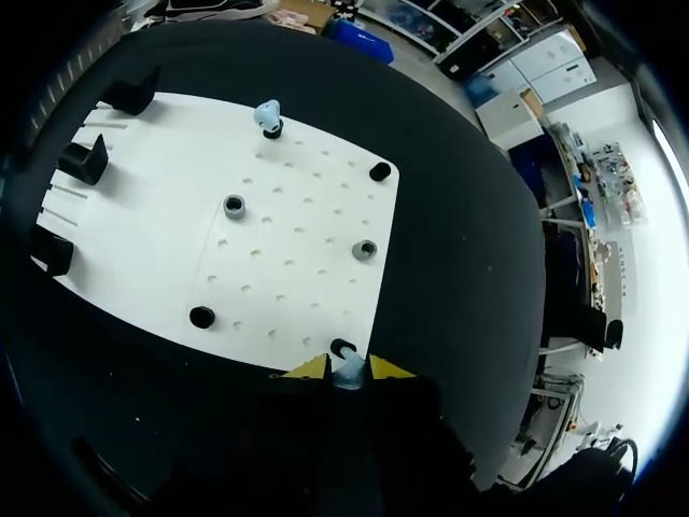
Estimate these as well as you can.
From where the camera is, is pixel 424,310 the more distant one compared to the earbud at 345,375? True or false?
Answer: True
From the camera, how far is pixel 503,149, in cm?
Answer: 185.9 centimetres
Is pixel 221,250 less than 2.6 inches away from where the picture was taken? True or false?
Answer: False
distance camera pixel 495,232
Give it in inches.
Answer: 9.2 inches
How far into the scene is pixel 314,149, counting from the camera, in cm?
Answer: 13.8 centimetres
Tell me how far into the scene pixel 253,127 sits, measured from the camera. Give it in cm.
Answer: 12.1 centimetres
